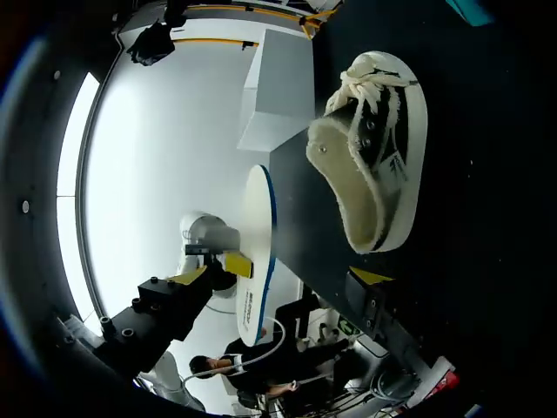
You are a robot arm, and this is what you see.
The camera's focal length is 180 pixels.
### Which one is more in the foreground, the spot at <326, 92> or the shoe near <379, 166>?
The shoe near <379, 166>.

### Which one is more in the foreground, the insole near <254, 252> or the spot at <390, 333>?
The spot at <390, 333>.

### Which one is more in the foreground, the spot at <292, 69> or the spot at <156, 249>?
The spot at <292, 69>.

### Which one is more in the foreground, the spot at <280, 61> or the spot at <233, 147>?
The spot at <280, 61>.

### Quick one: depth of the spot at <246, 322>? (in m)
0.208 m.

